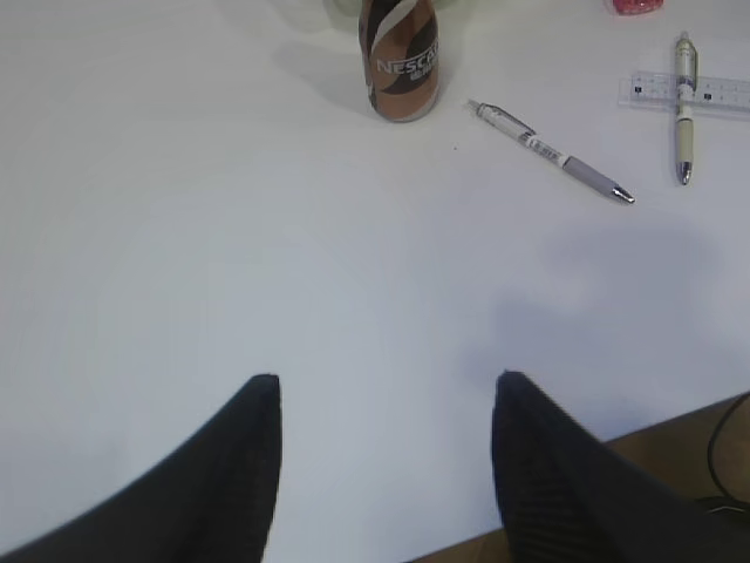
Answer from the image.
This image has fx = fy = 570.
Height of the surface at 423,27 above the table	0.085 m
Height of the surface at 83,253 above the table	0.000 m
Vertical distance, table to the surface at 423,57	0.063 m
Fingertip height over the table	0.250 m
